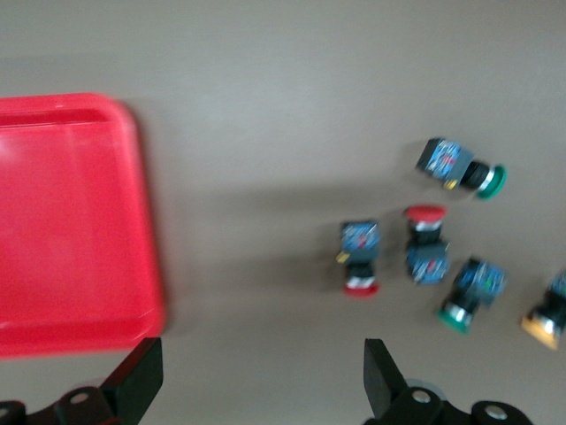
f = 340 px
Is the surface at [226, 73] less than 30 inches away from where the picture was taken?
yes
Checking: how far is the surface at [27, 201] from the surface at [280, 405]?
About 15 inches apart.
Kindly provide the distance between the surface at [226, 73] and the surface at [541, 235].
15 inches
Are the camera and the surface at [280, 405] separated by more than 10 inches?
yes
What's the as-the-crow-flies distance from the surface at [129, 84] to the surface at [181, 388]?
Roughly 14 inches.
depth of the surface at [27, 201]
About 14 inches.
